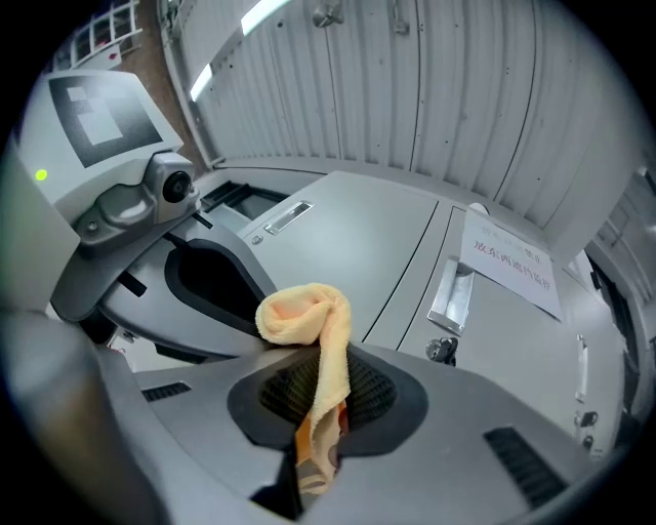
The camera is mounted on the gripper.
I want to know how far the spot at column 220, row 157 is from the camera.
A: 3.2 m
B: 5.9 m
A

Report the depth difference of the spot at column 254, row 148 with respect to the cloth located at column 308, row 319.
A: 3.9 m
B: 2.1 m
B

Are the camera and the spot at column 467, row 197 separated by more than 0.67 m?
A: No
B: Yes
B

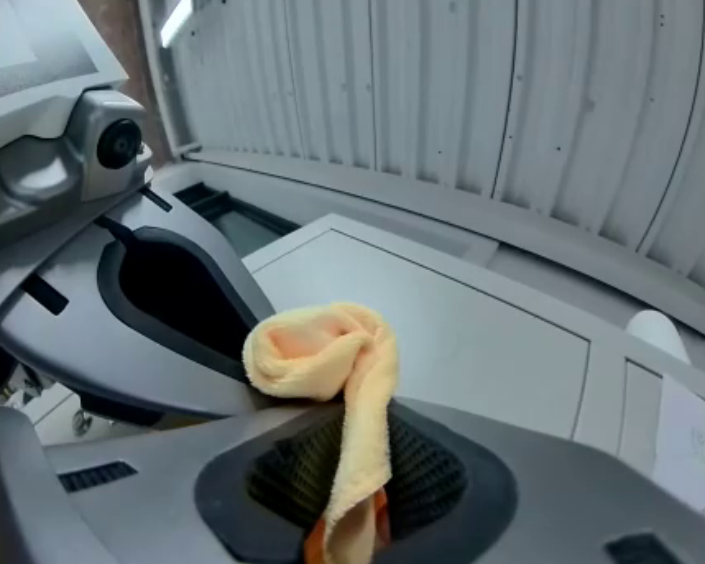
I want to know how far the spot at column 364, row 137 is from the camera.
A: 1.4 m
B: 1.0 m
A

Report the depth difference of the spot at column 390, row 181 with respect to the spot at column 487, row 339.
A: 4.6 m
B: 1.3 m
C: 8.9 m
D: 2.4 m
B

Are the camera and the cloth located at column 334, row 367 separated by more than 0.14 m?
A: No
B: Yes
A

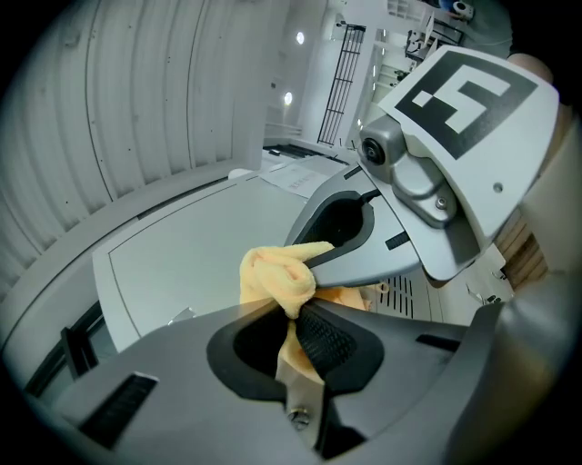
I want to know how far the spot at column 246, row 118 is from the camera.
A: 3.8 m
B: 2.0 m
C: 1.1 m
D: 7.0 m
C

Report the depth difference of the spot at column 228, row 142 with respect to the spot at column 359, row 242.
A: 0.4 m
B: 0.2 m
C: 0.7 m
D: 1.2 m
D

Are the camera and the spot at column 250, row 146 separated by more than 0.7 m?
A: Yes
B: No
A

